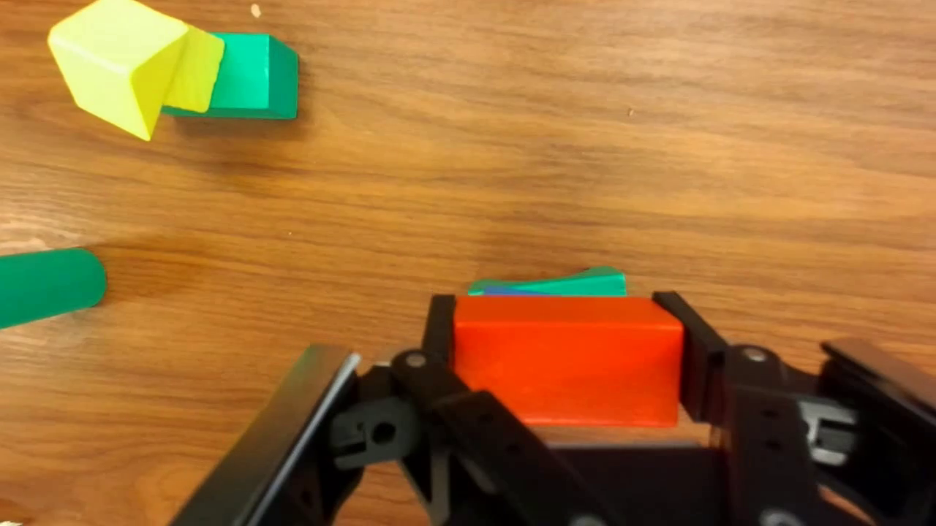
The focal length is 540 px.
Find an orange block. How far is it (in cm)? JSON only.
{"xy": [573, 356], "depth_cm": 14.0}
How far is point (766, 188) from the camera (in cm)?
22.3
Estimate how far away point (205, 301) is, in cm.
25.6
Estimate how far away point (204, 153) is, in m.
0.247
